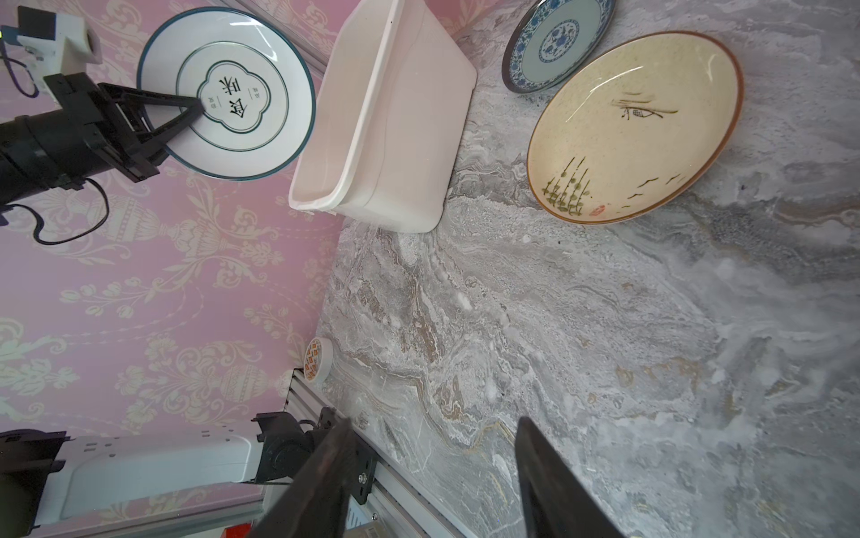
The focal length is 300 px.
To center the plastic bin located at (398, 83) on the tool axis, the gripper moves 4.5 centimeters left and 10.9 centimeters up.
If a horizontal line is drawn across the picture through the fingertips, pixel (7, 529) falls below it.
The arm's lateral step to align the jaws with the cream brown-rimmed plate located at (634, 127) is 20.2 centimeters right.
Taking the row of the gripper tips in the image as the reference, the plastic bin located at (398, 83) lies above it.
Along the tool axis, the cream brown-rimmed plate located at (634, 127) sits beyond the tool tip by 26.6 centimeters.
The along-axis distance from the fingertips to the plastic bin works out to 39.2 centimeters.
